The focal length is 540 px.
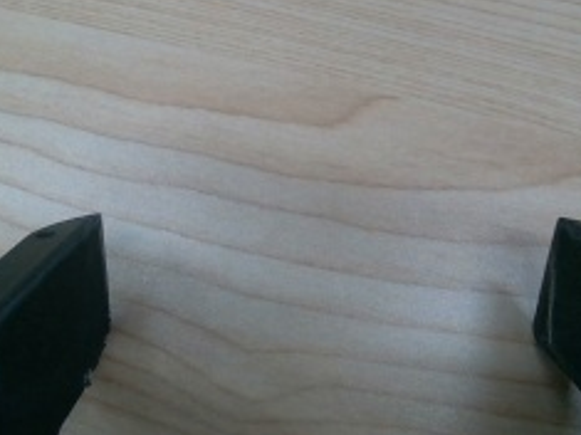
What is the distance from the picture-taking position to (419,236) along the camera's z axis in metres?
0.111

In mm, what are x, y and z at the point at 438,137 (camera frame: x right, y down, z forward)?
(33, -18, 123)

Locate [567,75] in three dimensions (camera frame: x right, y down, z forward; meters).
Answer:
(0.067, -0.034, 0.132)

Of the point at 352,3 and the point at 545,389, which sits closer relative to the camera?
the point at 545,389

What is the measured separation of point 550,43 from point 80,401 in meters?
0.135

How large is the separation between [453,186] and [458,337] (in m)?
0.033

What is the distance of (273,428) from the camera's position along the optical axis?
0.093 meters

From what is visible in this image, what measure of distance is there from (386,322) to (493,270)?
0.024 metres

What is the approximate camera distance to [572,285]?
0.270 feet

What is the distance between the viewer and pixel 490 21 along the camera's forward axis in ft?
0.460

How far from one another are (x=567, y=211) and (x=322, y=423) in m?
0.068

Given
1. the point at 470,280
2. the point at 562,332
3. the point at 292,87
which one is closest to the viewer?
the point at 562,332

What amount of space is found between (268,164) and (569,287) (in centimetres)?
6.3

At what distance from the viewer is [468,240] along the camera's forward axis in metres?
0.111

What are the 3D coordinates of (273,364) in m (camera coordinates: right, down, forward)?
(-0.003, 0.027, 0.098)

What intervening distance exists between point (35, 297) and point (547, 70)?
124 mm

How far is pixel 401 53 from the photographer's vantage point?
134 millimetres

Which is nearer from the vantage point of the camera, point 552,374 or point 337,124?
point 552,374

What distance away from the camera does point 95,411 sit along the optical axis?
0.306ft

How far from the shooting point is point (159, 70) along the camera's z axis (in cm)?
13.0

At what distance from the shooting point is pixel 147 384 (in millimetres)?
96

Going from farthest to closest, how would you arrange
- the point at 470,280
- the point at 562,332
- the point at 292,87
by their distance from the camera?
the point at 292,87 > the point at 470,280 > the point at 562,332
